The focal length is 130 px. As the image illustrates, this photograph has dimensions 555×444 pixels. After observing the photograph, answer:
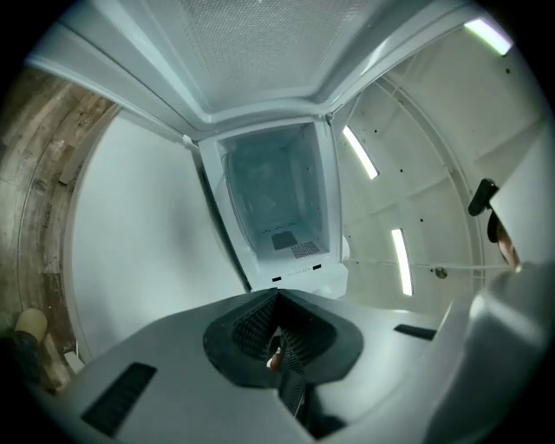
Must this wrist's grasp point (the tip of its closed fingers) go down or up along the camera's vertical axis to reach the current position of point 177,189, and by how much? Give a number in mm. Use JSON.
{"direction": "up", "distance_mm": 96}

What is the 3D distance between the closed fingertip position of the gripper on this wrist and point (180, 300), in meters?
0.11

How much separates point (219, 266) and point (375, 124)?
3.94m

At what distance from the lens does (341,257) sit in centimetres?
29.7

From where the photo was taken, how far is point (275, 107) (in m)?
0.14

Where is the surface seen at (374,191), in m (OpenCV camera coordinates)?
(2.549, -0.832, 2.976)

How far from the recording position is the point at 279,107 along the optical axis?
140mm

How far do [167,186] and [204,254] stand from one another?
4.16 inches

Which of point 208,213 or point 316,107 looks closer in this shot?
point 316,107

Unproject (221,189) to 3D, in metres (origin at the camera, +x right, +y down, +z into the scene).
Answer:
(-0.094, -0.055, 0.204)

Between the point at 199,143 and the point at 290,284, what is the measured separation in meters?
0.33

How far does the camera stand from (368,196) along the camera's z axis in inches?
126.81

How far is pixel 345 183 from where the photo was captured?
155.94 inches

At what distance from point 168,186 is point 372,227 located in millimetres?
4277

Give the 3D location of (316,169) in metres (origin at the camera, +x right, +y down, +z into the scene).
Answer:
(0.077, -0.106, 0.245)

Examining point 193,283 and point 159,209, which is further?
point 193,283

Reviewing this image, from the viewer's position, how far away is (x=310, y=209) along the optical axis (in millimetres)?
412

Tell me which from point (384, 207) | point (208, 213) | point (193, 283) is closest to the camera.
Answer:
point (193, 283)

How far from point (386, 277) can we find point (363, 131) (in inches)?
156.57

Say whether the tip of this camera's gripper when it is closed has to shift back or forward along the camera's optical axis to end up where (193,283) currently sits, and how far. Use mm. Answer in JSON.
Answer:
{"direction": "forward", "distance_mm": 25}

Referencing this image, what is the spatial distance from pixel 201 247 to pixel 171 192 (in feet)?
0.28

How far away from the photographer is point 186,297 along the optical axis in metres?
0.11

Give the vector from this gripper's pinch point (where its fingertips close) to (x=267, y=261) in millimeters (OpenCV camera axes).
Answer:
(-34, 42, 201)

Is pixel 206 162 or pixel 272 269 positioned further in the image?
pixel 272 269

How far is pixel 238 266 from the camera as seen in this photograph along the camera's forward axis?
0.30m

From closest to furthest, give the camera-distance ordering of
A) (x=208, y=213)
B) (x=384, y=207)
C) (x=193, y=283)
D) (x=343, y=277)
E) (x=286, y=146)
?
(x=193, y=283) < (x=208, y=213) < (x=343, y=277) < (x=286, y=146) < (x=384, y=207)

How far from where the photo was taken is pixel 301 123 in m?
0.19
